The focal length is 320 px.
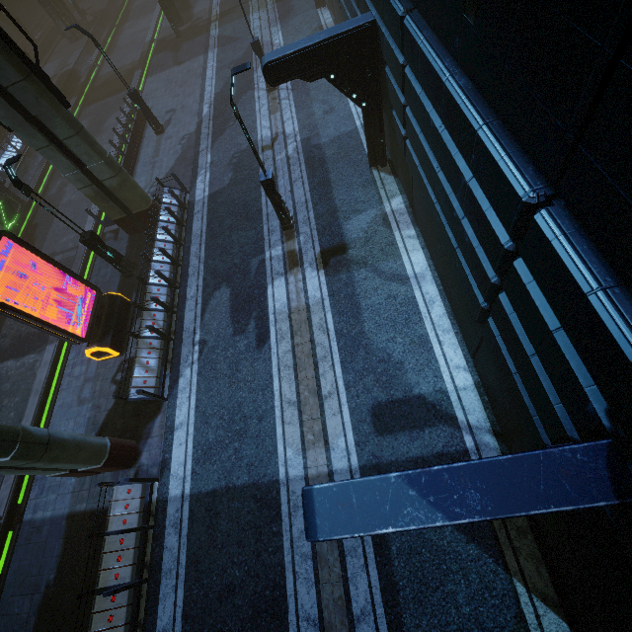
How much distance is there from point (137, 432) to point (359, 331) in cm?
817

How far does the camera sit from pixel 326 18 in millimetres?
21328

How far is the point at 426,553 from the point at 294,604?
331 cm

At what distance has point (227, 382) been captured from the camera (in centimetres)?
1059

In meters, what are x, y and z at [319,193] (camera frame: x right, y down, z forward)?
(0.15, -5.31, 13.65)

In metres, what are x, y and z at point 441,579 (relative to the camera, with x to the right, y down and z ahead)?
(2.77, 5.79, 6.96)

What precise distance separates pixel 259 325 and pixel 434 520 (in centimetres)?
874

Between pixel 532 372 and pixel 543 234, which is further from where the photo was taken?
pixel 532 372

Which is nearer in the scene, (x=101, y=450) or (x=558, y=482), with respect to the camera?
(x=558, y=482)

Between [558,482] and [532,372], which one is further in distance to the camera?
[532,372]

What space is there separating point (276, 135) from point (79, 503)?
17485 mm

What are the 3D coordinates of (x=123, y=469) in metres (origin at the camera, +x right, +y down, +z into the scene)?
(-6.16, 4.93, 10.14)

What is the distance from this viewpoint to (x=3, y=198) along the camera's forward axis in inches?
754

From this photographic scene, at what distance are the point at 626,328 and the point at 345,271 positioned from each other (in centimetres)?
882

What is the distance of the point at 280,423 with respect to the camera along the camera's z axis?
9.49 meters

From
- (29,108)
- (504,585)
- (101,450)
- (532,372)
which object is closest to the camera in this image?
(532,372)

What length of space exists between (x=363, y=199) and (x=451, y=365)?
745 centimetres

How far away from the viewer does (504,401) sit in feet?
23.3

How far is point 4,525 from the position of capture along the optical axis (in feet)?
35.6

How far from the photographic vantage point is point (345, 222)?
12484mm

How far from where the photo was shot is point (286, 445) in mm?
9141

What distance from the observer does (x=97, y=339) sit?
11758 millimetres

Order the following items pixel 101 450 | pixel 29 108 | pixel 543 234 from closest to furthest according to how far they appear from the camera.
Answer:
pixel 543 234, pixel 101 450, pixel 29 108
